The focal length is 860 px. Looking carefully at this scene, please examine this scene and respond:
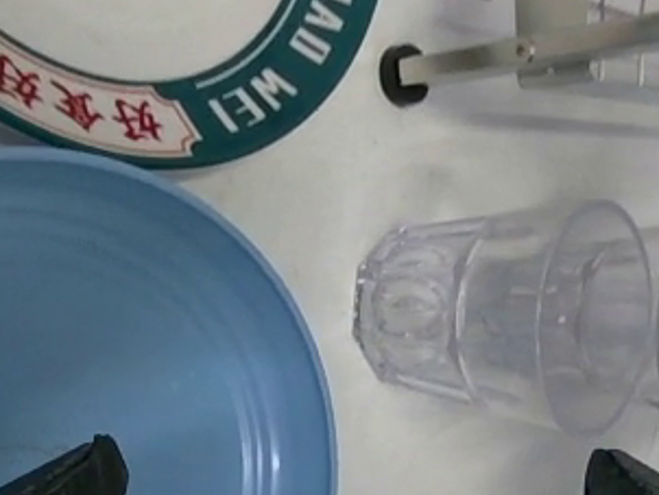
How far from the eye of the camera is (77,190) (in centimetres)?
23.4

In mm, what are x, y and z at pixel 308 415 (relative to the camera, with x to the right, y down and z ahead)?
(-7, 57, 284)

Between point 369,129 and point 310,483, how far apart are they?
0.138 metres

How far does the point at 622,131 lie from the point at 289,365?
0.961 feet

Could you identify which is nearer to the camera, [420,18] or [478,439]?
[420,18]

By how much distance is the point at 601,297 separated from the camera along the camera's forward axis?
1.089 feet

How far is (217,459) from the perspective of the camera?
276mm

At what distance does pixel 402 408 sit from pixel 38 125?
194mm

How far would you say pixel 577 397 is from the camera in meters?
0.299

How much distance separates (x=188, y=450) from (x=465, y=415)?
158 mm

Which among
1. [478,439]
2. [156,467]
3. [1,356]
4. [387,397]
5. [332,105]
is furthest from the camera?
[478,439]

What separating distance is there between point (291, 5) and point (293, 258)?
85mm

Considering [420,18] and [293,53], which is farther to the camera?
[420,18]

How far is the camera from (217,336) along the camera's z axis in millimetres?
273

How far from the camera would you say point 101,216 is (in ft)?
0.799

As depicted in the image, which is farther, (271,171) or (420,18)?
(420,18)

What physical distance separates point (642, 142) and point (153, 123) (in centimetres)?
34.7

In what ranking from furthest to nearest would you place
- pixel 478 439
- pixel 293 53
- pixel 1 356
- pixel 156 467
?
pixel 478 439, pixel 293 53, pixel 156 467, pixel 1 356

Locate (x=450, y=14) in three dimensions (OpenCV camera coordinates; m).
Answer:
(0.051, -0.097, 0.372)

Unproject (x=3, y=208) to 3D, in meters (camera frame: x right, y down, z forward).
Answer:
(-0.083, -0.009, 0.227)

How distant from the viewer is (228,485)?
0.279 metres

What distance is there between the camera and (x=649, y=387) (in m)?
0.332

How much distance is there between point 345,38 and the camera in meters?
0.298
